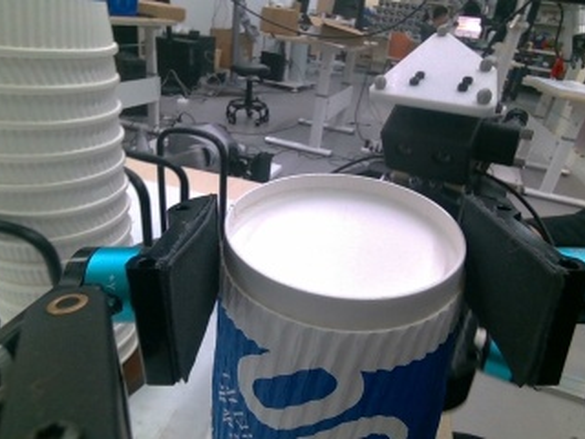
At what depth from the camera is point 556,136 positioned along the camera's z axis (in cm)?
281.6

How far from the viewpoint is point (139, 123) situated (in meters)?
2.715

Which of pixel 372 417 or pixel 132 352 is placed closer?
pixel 372 417

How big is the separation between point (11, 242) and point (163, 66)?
3.775 meters

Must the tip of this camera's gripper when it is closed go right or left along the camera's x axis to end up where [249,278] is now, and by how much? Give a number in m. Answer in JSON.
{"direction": "left", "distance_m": 0.022}

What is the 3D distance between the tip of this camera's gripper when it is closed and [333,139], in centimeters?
308.9

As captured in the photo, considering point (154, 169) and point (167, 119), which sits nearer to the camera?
point (154, 169)

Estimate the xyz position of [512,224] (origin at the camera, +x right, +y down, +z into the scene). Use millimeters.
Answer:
(49, 1, 87)

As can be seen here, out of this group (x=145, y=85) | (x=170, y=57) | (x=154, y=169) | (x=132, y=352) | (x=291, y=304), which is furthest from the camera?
(x=170, y=57)

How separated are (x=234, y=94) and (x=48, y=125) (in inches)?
151.12

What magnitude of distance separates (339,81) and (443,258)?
323.6 cm

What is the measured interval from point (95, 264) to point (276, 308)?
0.039 metres

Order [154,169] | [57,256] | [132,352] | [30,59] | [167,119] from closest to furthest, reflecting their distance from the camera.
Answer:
[30,59] < [57,256] < [132,352] < [154,169] < [167,119]

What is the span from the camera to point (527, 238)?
0.263 feet

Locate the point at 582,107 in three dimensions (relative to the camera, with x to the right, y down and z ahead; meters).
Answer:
(2.007, -0.779, 2.667)

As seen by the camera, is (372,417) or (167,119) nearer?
(372,417)

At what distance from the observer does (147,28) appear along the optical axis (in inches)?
97.38

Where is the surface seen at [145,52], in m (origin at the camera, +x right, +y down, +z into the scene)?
(-0.963, -1.098, 2.619)

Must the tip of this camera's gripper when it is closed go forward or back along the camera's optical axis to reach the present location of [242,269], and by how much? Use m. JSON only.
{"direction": "back", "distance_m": 0.028}

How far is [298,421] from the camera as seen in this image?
0.275 ft

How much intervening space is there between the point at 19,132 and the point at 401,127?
6.68 inches

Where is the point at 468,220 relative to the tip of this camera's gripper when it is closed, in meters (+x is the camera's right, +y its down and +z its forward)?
(0.032, -0.007, -0.014)

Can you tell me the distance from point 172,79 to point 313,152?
1691 mm

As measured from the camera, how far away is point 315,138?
9.081 ft

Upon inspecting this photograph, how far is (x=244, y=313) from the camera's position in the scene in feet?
0.279

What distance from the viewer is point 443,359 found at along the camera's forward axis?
8.7 cm

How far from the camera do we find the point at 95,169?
204mm
